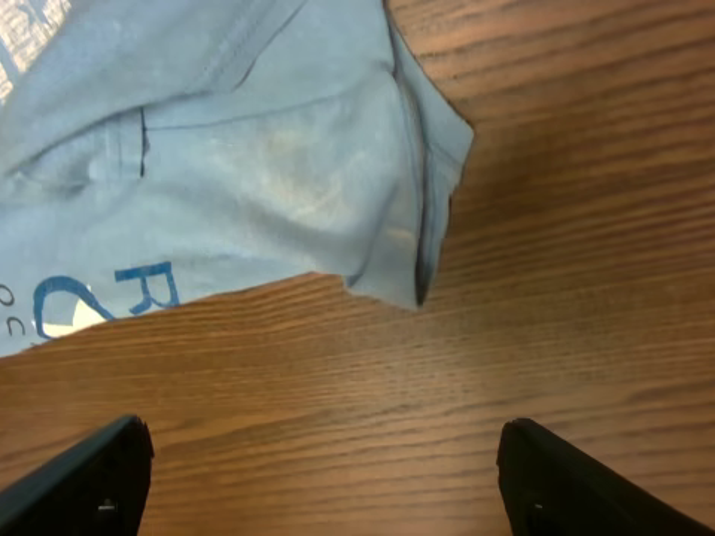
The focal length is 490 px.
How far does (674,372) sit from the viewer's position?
0.686 feet

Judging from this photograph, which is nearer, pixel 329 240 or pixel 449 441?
pixel 329 240

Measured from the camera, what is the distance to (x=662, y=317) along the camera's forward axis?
0.662ft

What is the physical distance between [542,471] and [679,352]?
16.2cm

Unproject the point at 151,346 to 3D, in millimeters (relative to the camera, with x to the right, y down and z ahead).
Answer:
(-116, 44, 263)

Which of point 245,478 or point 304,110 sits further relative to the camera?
point 245,478

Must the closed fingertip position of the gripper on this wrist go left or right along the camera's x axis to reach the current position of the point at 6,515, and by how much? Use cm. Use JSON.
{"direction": "left", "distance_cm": 3.5}

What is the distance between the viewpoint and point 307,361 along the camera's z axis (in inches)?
9.66

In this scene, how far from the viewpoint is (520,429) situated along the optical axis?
0.291ft

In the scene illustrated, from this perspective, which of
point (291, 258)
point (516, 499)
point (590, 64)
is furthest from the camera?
point (291, 258)

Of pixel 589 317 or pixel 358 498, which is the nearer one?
pixel 589 317

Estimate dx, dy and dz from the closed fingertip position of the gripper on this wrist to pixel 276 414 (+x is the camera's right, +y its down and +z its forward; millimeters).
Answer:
(-38, 46, 167)

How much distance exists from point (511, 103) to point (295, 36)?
87 millimetres

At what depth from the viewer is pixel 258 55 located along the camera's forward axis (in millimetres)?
194

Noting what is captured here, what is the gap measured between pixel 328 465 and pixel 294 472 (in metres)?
0.02

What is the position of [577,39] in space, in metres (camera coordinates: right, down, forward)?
(0.076, -0.079, 0.172)

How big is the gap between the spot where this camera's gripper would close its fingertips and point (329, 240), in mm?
126

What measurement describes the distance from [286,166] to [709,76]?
15.5 centimetres

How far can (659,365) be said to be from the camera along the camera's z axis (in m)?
0.21

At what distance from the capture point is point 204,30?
7.65 inches

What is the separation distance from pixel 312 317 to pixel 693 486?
0.19 metres

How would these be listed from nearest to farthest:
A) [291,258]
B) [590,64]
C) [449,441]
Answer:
[590,64] < [291,258] < [449,441]

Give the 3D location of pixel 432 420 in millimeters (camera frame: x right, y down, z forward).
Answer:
(37, 76, 242)

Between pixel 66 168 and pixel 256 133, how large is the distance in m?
0.09

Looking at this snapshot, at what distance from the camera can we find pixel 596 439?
22.8 centimetres

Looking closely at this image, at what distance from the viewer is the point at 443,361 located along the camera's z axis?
22.9 centimetres

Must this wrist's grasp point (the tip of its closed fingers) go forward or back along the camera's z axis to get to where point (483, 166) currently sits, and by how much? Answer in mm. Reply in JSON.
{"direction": "forward", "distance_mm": 99}
